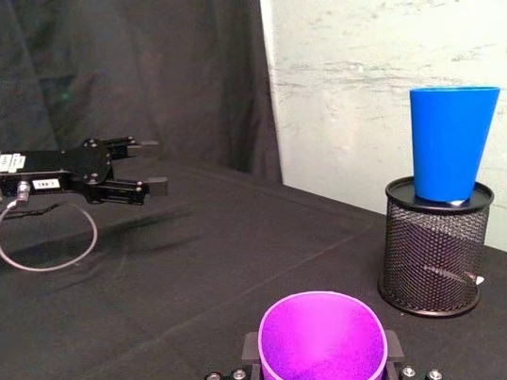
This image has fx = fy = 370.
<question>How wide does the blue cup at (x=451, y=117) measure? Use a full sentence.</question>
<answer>The real width of the blue cup at (x=451, y=117) is roughly 5.0 cm.</answer>
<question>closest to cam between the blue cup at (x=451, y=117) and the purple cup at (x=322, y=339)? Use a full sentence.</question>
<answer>The blue cup at (x=451, y=117) and the purple cup at (x=322, y=339) differ in depth, and the closer of them is the purple cup.</answer>
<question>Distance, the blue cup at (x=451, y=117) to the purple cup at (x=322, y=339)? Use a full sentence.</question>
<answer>The estimated distance from the purple cup at (x=322, y=339) to the blue cup at (x=451, y=117) is 18.0 cm.</answer>
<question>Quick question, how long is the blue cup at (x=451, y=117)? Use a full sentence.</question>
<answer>The estimated length of the blue cup at (x=451, y=117) is 8.4 cm.</answer>
